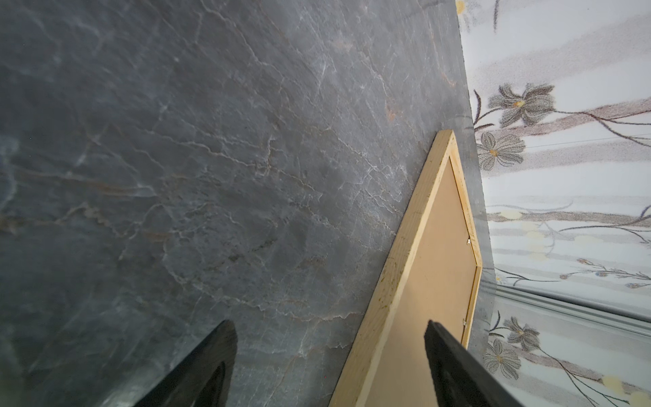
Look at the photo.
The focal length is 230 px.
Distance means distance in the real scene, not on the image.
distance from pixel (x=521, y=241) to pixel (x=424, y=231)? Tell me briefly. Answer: Close to 59.7 centimeters.
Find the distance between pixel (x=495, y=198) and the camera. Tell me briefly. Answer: Looks like 59.7 centimeters.
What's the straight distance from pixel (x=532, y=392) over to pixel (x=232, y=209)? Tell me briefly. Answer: 99.3 centimeters or so.
